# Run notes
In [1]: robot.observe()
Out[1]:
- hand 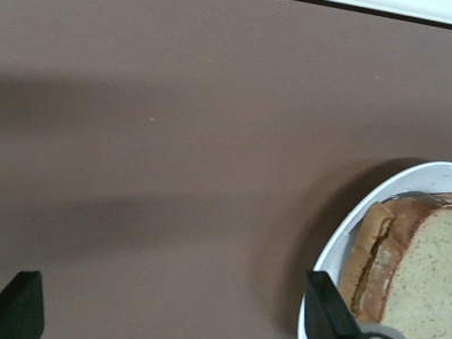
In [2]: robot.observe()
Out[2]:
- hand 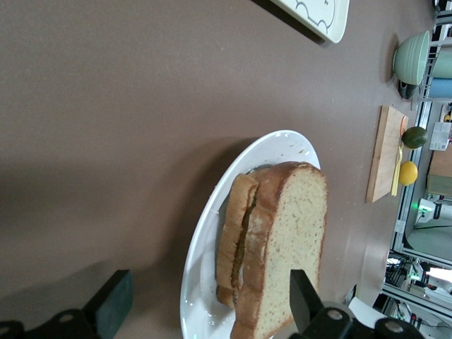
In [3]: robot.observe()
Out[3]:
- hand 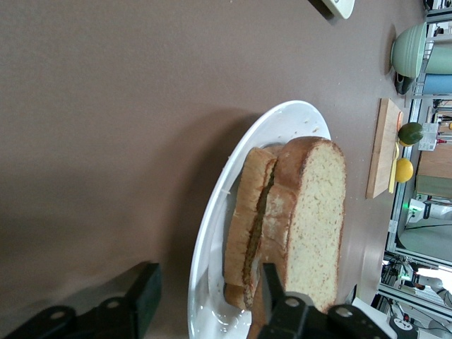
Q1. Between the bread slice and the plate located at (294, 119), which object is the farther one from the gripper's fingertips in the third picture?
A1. The plate.

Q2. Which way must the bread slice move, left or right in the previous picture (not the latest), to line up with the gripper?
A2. Left.

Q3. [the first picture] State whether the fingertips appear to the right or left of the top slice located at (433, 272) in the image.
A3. Left.

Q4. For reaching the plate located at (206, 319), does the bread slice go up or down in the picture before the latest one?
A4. Down.

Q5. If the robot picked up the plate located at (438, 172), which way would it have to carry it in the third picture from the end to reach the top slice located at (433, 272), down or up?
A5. Down.

